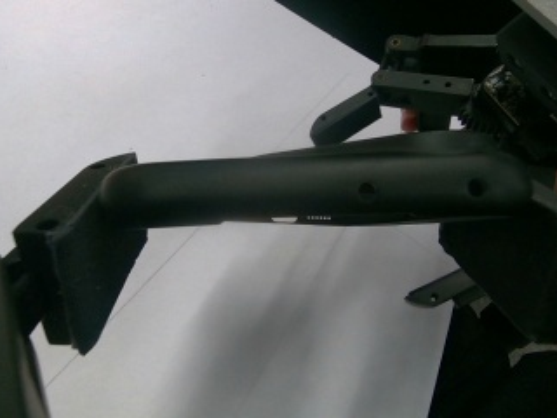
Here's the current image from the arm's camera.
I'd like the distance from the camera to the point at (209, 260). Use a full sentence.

Looking through the camera, the point at (209, 260) is about 26.6 cm away.

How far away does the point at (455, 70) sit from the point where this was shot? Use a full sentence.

The distance between the lens and the point at (455, 70) is 19.9 cm.

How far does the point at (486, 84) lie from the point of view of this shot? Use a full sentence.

In camera coordinates, the point at (486, 84) has a depth of 17.6 cm.

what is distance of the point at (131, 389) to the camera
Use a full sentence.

The point at (131, 389) has a depth from the camera of 20.5 cm.

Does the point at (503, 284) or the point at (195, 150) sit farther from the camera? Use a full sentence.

Of the point at (503, 284) and the point at (195, 150), the more remote from the camera is the point at (195, 150).

